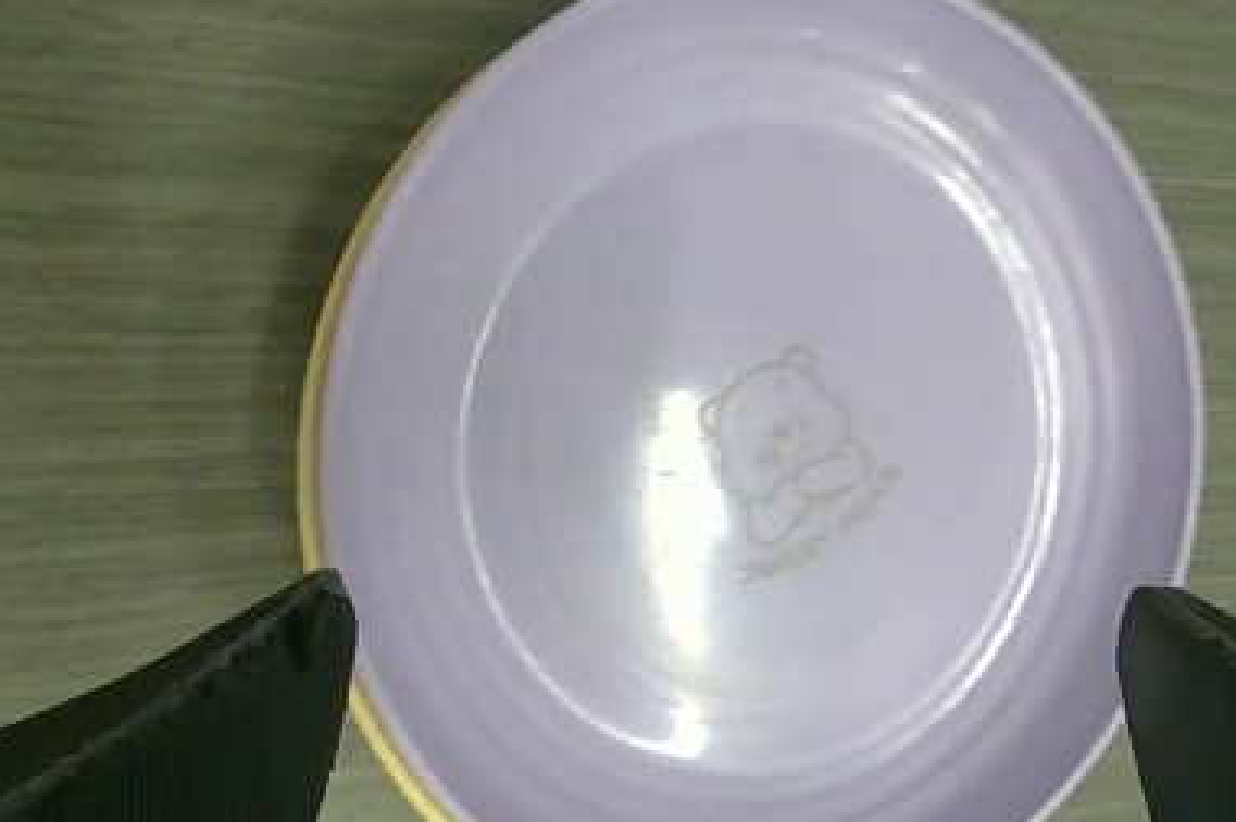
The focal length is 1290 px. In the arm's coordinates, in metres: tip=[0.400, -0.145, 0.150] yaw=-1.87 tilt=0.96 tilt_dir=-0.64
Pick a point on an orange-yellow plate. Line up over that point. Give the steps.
Orange-yellow plate: pixel (311, 455)
Going straight down, the gripper lands at: (510, 541)
Offset right in the image ≈ -0.039 m
Offset up in the image ≈ 0.016 m
Image right, in the arm's axes = (cos(yaw), sin(yaw)) = (cos(-1.87), sin(-1.87)) = (-0.295, -0.956)
Image up, in the arm's axes = (-sin(yaw), cos(yaw)) = (0.956, -0.295)
Move = offset right × image right + offset up × image up = -0.039 × (-0.295, -0.956) + 0.016 × (0.956, -0.295) = (0.027, 0.033) m
Target = tip + move = (0.400, -0.145) + (0.027, 0.033) = (0.427, -0.112) m
Length of the move = √(0.027² + 0.033²) = 0.043 m
Lined up before the move (within 0.02 m)? 0.043 ≥ 0.02, so no
